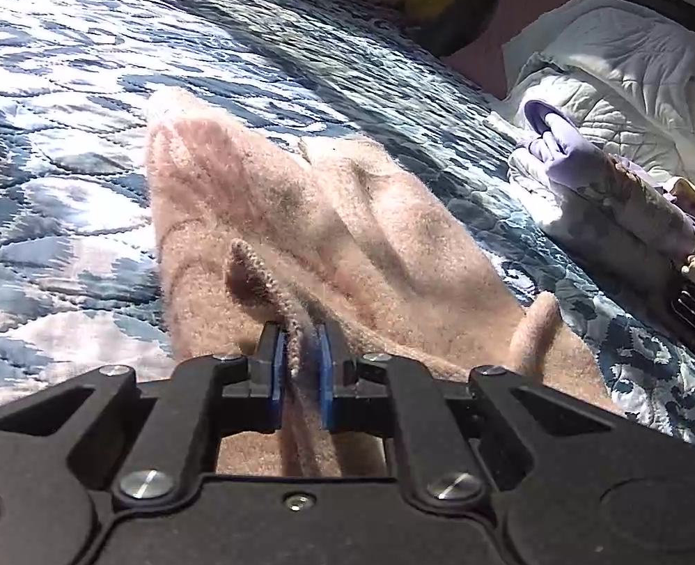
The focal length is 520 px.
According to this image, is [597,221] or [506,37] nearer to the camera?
[597,221]

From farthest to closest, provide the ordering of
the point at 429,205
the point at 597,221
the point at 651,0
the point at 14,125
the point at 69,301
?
the point at 651,0 > the point at 597,221 > the point at 429,205 > the point at 14,125 > the point at 69,301

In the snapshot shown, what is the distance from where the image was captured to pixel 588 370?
0.269m

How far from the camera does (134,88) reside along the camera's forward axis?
327 millimetres

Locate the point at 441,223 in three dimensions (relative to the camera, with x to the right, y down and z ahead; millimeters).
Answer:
(62, -38, 339)

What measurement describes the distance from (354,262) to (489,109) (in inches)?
37.77

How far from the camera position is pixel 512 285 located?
0.392 m

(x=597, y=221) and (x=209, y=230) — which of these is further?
(x=597, y=221)

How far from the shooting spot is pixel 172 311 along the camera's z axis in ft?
0.587

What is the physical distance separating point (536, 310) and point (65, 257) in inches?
9.64

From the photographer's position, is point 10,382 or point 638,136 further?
point 638,136

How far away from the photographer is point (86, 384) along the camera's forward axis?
84 mm

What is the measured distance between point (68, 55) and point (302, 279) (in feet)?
0.895

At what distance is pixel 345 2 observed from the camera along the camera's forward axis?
138.4 cm

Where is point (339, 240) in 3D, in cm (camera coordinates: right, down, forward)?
(-0.4, -2.1, 25.7)

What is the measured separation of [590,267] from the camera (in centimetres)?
55.0

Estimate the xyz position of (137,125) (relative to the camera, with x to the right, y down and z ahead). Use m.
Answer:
(-0.131, -0.097, 0.296)

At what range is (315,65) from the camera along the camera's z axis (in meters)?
0.653

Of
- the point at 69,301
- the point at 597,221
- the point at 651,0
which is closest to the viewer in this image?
the point at 69,301

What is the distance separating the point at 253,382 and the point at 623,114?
3.290 feet

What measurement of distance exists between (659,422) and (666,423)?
12 mm

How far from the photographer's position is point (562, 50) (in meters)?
0.955

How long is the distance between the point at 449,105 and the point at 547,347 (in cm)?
70.4
